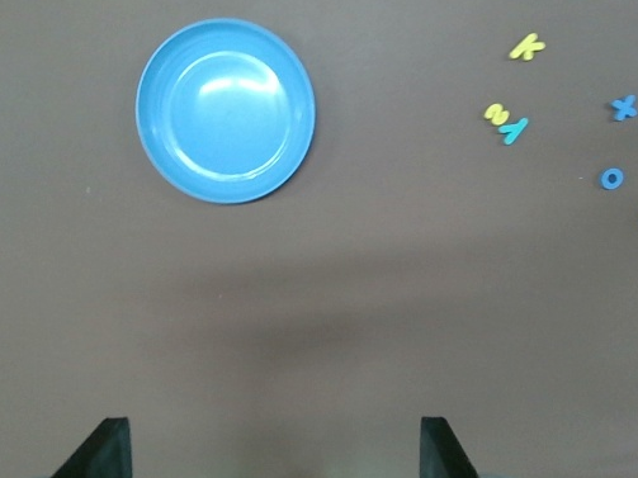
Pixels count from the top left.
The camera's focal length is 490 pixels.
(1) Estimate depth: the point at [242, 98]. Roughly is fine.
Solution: Somewhere near 555 millimetres.
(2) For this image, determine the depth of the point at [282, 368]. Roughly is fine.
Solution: It's 635 millimetres away.
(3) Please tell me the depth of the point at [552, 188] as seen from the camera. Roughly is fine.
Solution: 592 millimetres, roughly.
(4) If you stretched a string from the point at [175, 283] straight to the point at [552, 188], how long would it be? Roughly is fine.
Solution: About 472 millimetres apart.
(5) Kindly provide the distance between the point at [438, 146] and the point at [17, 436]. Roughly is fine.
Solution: About 670 millimetres, straight-line.
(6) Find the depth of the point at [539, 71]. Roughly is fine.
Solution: 562 millimetres from the camera.
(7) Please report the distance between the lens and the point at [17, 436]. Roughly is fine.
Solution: Roughly 651 millimetres.
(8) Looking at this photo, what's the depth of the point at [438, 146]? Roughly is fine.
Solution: 578 millimetres from the camera.
